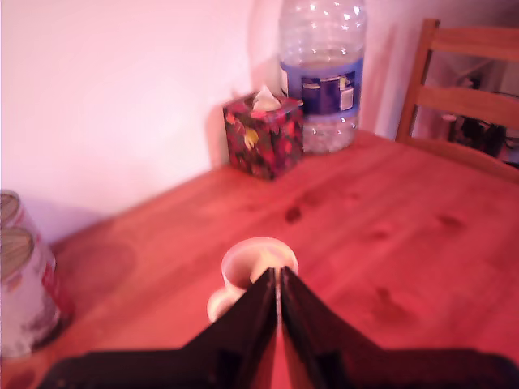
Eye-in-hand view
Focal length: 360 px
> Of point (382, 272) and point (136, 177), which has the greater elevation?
Point (136, 177)
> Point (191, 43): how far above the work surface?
237 mm
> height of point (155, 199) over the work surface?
0 mm
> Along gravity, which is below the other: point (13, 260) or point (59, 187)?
Point (59, 187)
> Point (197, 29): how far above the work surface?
255 mm
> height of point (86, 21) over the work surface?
296 mm
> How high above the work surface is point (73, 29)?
290 mm
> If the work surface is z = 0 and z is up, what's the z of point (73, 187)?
79 mm
